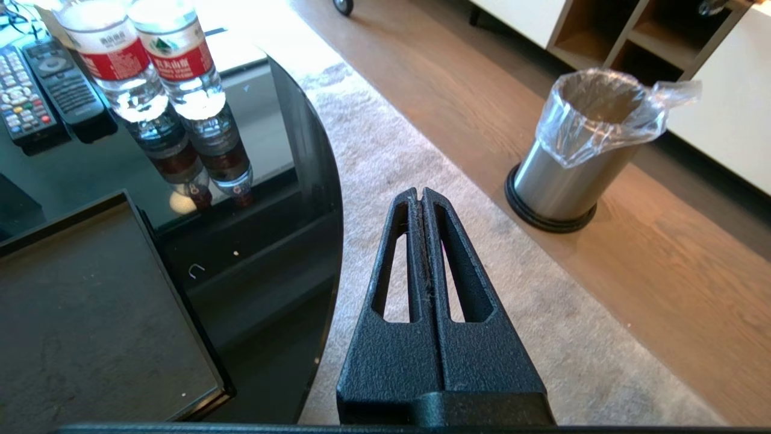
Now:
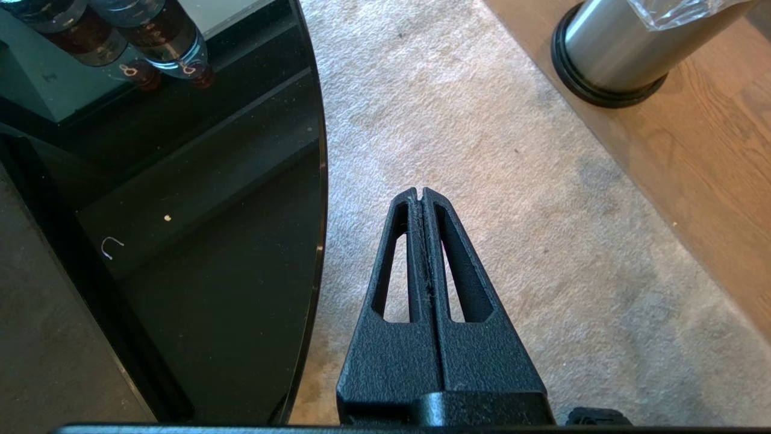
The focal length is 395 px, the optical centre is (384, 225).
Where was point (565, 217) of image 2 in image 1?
[534, 319]
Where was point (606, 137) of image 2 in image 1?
[558, 255]
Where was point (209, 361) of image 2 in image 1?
[256, 346]
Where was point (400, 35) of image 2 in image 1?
[388, 182]
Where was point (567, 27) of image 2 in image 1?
[514, 176]
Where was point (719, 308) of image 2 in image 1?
[688, 402]
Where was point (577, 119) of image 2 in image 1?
[532, 241]
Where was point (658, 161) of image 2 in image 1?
[603, 274]
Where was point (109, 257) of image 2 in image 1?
[194, 277]
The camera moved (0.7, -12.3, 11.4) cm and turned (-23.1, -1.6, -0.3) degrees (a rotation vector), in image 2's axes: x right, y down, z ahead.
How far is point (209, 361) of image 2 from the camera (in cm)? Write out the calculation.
In image 1: (256, 346)
Lens distortion: small
With the camera's turn undone = (256, 346) rotated by (23.1, 1.6, 0.3) degrees = (273, 182)
Disparity in y = 182 - 361 = -179 px
Pixels from centre = 182 - 225 = -43 px
Depth = (focal length * move down - pixels from centre * move ahead) / disparity = (395 * (-12.3) - (-43) * 11.4) / (-179) = (-4858.5 - (-490.2)) / (-179) = -4368.3 / (-179) = 24.4 cm
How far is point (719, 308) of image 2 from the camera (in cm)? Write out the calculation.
In image 1: (688, 402)
Lens distortion: small
With the camera's turn undone = (688, 402) rotated by (23.1, 1.6, 0.3) degrees = (677, 235)
Disparity in y = 235 - 308 = -73 px
Pixels from centre = 235 - 225 = 10 px
Depth = (focal length * move down - pixels from centre * move ahead) / disparity = (395 * (-12.3) - 10 * 11.4) / (-73) = (-4858.5 - 114) / (-73) = -4972.5 / (-73) = 68.1 cm
